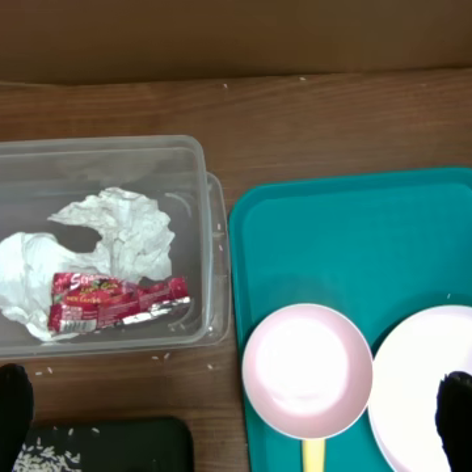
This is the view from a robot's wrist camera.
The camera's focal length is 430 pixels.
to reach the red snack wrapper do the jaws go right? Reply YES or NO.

NO

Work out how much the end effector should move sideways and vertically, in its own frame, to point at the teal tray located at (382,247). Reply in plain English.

It's 0.158 m right and 0.143 m down.

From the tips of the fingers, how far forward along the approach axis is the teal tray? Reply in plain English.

0.343 m.

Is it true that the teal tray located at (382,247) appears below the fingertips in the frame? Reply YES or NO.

NO.

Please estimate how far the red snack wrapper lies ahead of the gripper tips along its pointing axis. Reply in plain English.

I'd say 0.278 m.

